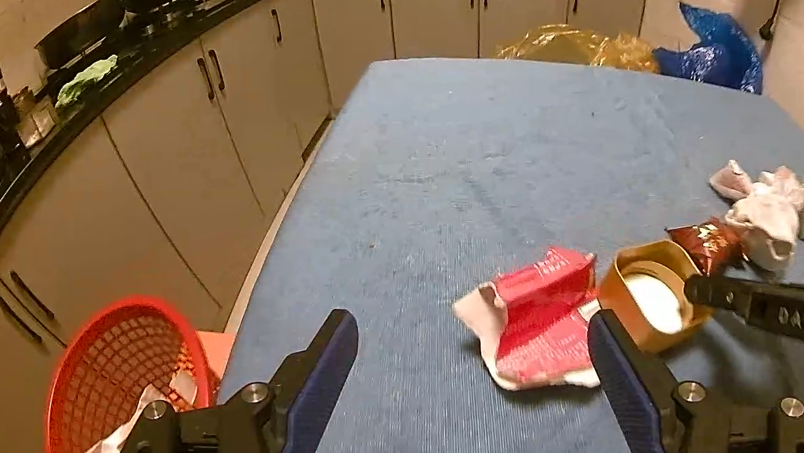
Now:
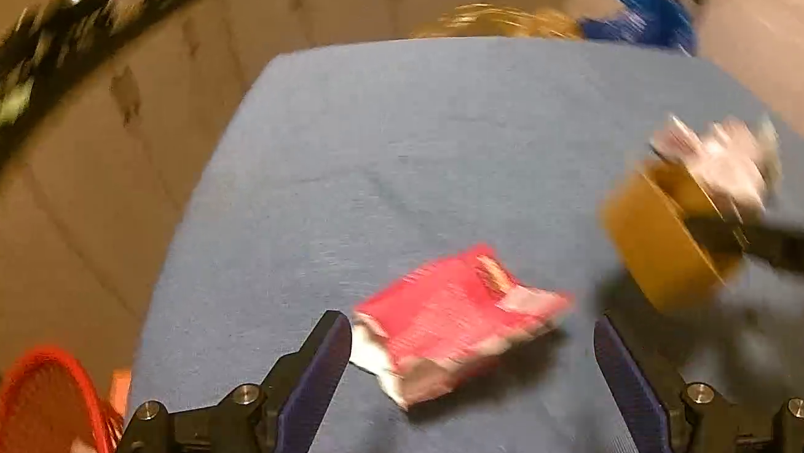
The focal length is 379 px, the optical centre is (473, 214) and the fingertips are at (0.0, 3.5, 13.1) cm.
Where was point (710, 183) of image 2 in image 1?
[752, 223]
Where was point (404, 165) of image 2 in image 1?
[494, 173]
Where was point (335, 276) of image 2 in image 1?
[433, 265]
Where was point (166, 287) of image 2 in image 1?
[276, 260]
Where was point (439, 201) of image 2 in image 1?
[524, 209]
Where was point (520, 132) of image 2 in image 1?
[596, 155]
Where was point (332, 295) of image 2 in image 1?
[430, 281]
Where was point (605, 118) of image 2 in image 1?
[671, 150]
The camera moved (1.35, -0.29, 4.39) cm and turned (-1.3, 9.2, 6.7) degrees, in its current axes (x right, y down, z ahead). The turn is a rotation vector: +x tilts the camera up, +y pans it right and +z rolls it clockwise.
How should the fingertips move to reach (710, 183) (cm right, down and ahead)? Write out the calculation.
Match in image 1: (752, 223)
Lens distortion: too large to triangulate
Depth ≈ 21.3 cm
Right of the camera ≈ 15.6 cm
Down from the camera ≈ -2.0 cm
From the fingertips = (right, down, depth) − fingertips = (15.6, -2.0, 21.3) − (0.0, 3.5, 13.1) = (15.6, -5.5, 8.2) cm
Between the fingers? no
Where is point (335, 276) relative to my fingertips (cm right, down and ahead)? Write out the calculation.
Match in image 1: (433, 265)
Lens distortion: too large to triangulate
Depth ≈ 19.5 cm
Right of the camera ≈ -7.6 cm
Down from the camera ≈ 3.4 cm
From the fingertips = (right, down, depth) − fingertips = (-7.6, 3.4, 19.5) − (0.0, 3.5, 13.1) = (-7.6, -0.1, 6.4) cm
Between the fingers? no
